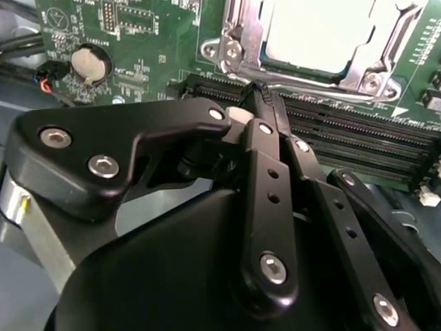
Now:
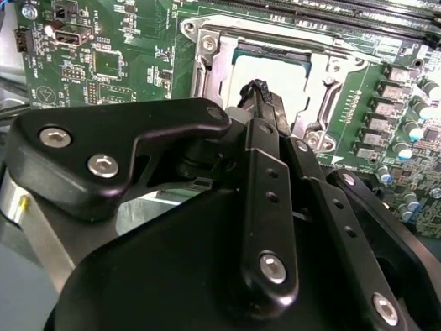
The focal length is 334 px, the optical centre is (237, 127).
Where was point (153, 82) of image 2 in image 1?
[178, 4]
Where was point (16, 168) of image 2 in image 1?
on the gripper
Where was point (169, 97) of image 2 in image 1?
[197, 23]
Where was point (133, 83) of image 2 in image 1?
[156, 5]
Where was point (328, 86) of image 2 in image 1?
[401, 12]
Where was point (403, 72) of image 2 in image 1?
out of view
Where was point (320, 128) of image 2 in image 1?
[384, 69]
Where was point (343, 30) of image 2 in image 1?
out of view
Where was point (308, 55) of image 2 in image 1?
out of view
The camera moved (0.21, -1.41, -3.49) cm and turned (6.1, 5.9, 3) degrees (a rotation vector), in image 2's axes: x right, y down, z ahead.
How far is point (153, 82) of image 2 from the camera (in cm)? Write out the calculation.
In image 1: (178, 4)
Lens distortion: small
With the camera's turn undone = (178, 4) rotated by (-6.1, -5.9, -3) degrees = (139, 45)
Shift in y = 45 - 82 = -37 px
Pixels from centre = 45 - 127 = -82 px
Depth = (focal length * move down - pixels from centre * move ahead) / shift = (334 * (-1.41) - (-82) * (-3.49)) / (-37) = (-470.94 - 286.18) / (-37) = -757.12 / (-37) = 20.5 cm
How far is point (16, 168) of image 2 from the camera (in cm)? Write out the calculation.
In image 1: it moves with the camera, so can't triangulate
Depth: about 7.1 cm
